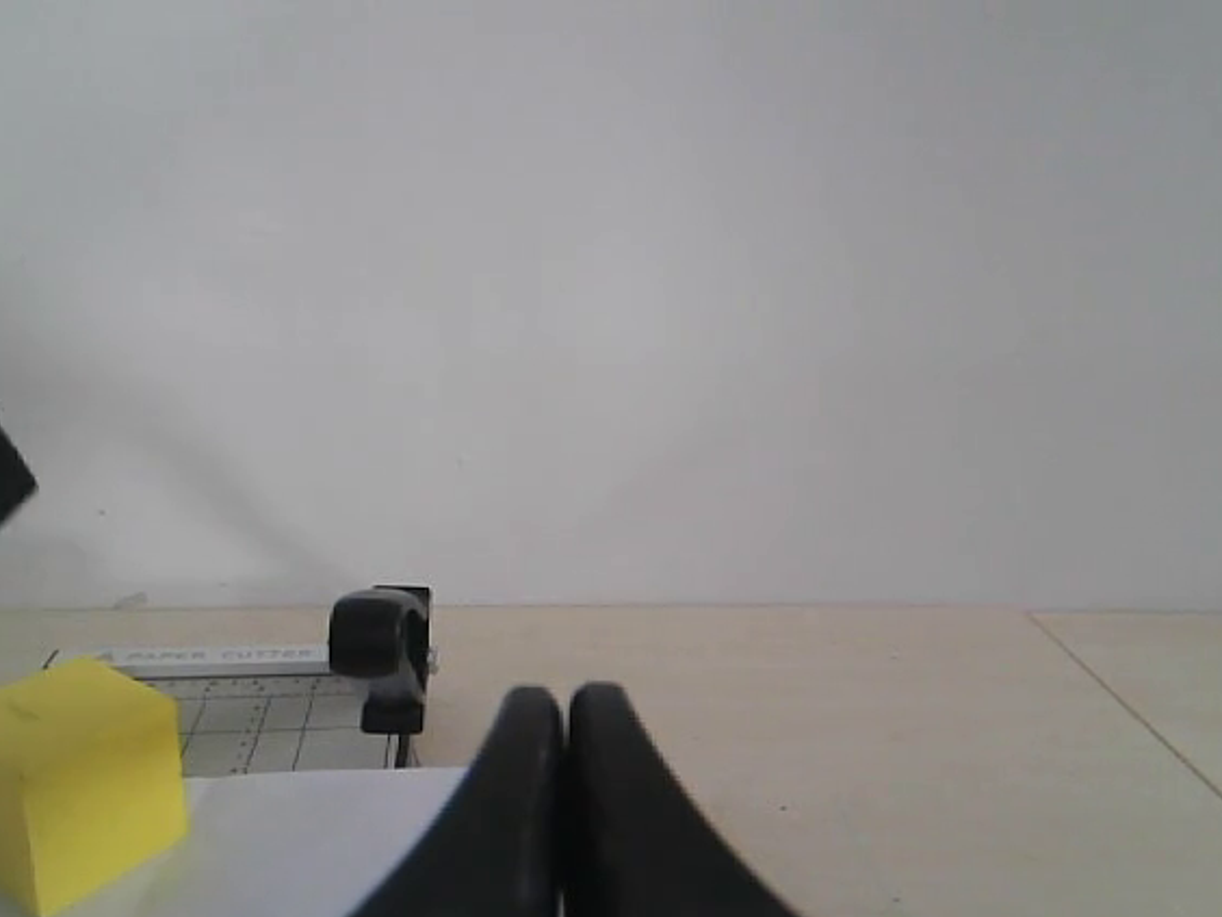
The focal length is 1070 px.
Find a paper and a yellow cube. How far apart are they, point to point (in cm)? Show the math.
Paper: pixel (284, 850), depth ≈ 42.5 cm
Yellow cube: pixel (63, 759), depth ≈ 38.0 cm
Gap across the image ≈ 8.2 cm
Depth gap = 42.5 − 38.0 = 4.5 cm
Straight-line distance = √(gap across the image² + depth gap²) = √(8.2² + 4.5²) = 9.4 cm
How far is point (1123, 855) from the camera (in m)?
0.493
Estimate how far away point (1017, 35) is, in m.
0.590
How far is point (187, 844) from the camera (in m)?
0.427
